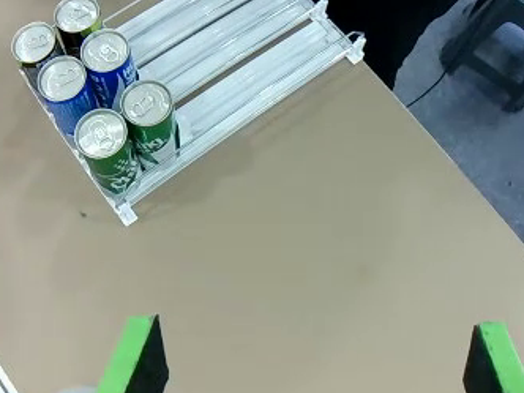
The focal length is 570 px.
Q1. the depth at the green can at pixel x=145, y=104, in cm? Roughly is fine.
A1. 54cm.

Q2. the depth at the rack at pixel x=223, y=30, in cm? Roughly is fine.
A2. 73cm.

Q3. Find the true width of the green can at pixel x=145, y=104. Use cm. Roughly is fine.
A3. 5cm.

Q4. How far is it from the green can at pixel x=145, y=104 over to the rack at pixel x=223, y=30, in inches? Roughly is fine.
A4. 9in.

